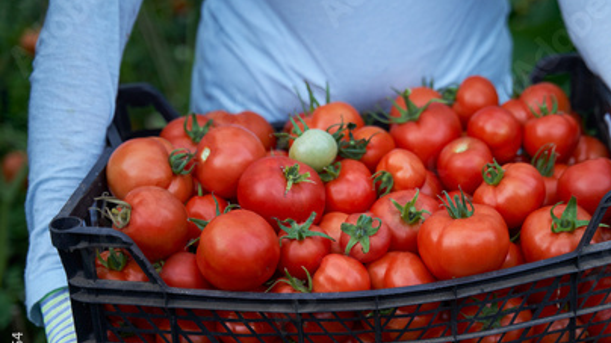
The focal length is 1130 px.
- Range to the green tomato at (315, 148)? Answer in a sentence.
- It's roughly 42.3 inches from the lens.
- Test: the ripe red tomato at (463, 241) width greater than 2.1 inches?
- yes
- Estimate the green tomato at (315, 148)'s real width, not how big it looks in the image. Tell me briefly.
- Best guess: 1.8 inches.
